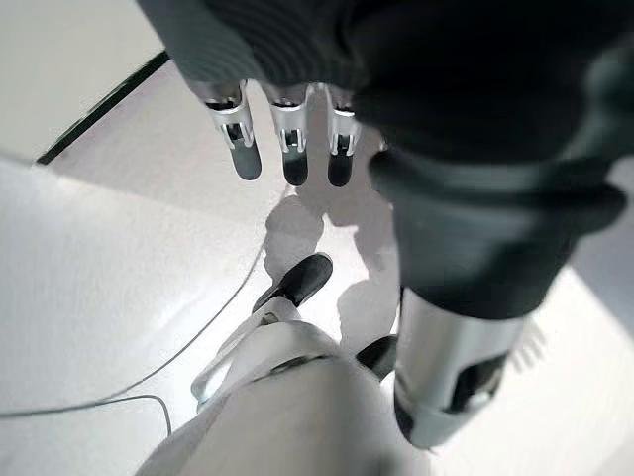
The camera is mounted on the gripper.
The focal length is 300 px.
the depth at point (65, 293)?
23.7 inches
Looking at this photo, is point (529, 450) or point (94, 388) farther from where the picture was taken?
point (529, 450)
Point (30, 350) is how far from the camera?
23.5 inches
